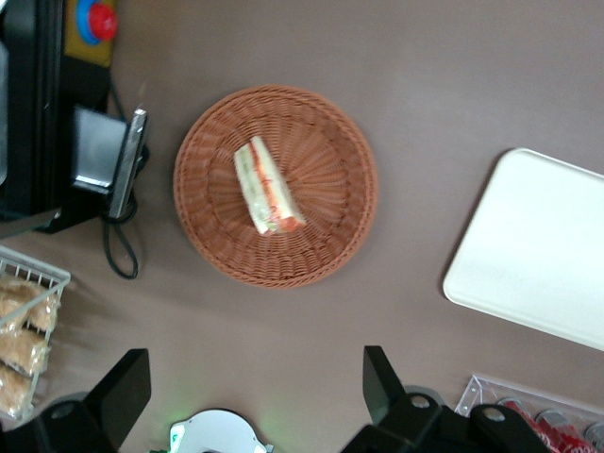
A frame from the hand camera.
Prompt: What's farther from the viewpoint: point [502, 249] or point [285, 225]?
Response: Point [502, 249].

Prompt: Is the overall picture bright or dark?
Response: Bright

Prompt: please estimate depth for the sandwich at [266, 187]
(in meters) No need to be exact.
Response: Around 0.48 m.

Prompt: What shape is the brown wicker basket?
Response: Round and shallow

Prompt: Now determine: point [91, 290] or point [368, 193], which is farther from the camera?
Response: Point [91, 290].

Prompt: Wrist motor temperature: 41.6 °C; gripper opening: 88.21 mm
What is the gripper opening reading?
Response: 88.21 mm

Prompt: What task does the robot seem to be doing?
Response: It seems to be handling packaged food and containers on a table.

